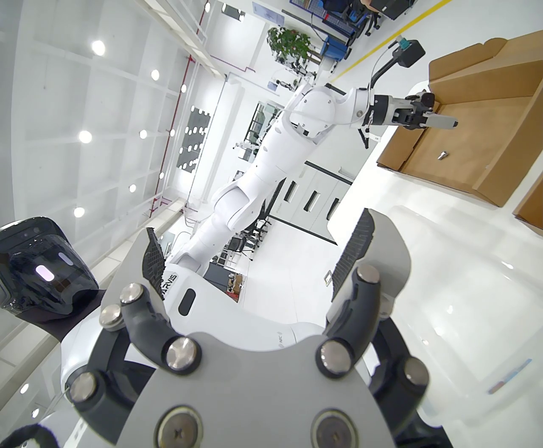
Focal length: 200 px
Camera distance of the point at (38,183)? Answer in cm.
Answer:
Its depth is about 277 centimeters.
Estimate how far from the lens the point at (373,12) is. Answer in cm.
Answer:
Somewhere near 325 centimeters.
Camera distance of the point at (345,161)? Answer in cm.
Answer:
Close to 111 centimeters.
Depth comparison between the point at (164,62) and the point at (321,200): which is farther?
Answer:
It would be the point at (164,62).
Between the point at (224,296) and the point at (454,300), what's closest to the camera?
Answer:
The closer one is the point at (454,300).
What is the distance between the point at (224,296) and the point at (454,300), measured point to point? Answer in cm.
Answer:
I'd say 45 centimeters.
